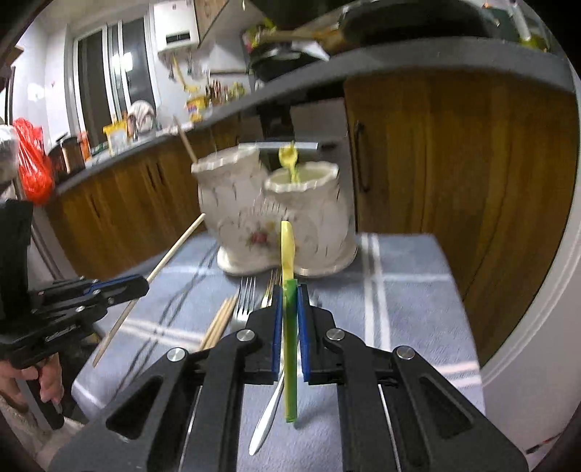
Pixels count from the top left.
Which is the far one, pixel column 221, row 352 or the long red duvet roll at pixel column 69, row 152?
I don't see the long red duvet roll anywhere in the frame.
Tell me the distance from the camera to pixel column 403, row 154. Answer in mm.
~338mm
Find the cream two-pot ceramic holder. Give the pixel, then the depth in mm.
column 275, row 214, 226mm
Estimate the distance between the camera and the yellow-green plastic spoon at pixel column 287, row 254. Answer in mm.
~126mm
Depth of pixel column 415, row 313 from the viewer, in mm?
~188mm
